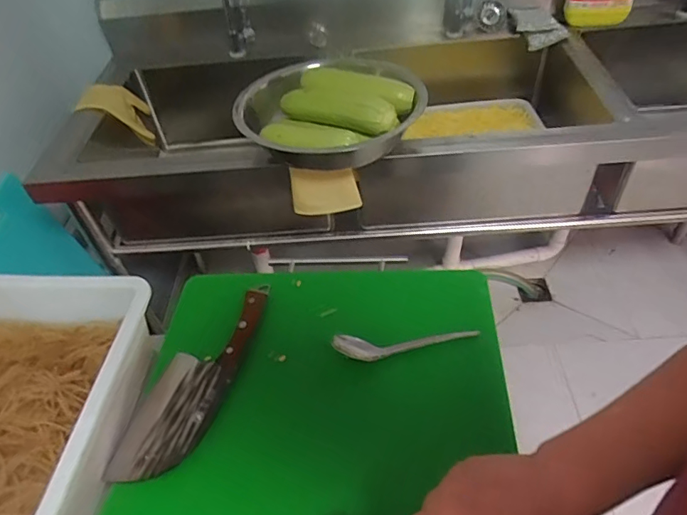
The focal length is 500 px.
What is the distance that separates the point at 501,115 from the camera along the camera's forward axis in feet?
4.142

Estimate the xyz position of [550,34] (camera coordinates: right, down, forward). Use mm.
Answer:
(500, -539, 1201)

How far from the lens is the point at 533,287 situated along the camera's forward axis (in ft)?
5.720

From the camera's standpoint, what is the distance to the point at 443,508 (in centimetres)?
34.3

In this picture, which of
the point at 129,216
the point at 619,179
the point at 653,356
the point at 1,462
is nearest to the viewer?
the point at 1,462

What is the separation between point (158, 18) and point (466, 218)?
38.27 inches

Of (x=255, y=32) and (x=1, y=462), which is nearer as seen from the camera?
(x=1, y=462)

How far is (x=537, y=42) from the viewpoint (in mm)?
1210

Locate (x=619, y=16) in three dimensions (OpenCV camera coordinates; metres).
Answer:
(0.676, -0.592, 1.218)

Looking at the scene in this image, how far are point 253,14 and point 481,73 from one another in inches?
25.68

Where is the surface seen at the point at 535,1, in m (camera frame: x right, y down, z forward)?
(0.495, -0.661, 1.284)

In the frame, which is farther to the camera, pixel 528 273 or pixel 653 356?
pixel 528 273

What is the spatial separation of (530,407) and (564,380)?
0.152 metres

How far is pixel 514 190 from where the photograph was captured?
3.352ft

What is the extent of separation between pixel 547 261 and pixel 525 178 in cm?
91.7

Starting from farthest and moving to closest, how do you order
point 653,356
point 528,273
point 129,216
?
point 528,273 > point 653,356 > point 129,216

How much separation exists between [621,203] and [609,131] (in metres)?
0.240

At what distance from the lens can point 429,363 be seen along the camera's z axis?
0.568 meters

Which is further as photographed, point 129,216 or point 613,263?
point 613,263

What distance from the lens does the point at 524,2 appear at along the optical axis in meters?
1.283

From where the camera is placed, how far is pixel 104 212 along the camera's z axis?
1126 mm

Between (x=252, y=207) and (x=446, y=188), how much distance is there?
17.95 inches

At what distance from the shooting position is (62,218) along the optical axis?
131.9cm
